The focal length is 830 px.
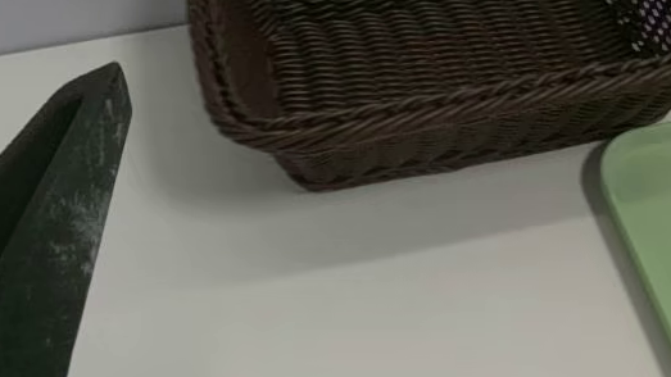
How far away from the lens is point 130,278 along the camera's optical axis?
0.459 meters

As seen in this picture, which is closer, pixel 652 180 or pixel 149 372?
pixel 149 372

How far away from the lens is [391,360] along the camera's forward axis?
42.0 cm

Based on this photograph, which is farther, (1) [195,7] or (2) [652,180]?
(2) [652,180]

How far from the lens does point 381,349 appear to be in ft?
1.392

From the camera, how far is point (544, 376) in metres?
0.408

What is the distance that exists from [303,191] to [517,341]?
148 mm

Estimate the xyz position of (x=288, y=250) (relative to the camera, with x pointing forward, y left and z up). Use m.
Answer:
(0.462, 0.025, -0.033)

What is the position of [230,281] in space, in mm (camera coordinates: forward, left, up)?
(454, 56, -49)

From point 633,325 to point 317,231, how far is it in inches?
6.85

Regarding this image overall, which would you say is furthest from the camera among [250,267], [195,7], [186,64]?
[186,64]

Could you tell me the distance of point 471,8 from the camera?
0.543 m

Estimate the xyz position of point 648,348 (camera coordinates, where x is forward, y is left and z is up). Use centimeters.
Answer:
(41.2, -15.6, -7.9)

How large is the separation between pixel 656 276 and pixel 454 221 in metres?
0.110

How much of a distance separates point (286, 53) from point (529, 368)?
24.6 centimetres

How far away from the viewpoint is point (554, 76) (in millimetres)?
386

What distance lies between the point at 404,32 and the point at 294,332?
21.2cm

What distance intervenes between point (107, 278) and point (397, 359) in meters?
0.164

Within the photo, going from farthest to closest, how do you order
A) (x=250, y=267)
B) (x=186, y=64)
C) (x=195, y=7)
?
(x=186, y=64)
(x=250, y=267)
(x=195, y=7)

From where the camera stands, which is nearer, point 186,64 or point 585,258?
point 585,258

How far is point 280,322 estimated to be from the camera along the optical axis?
0.438m

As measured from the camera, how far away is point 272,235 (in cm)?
46.8

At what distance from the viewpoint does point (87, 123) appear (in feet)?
0.352
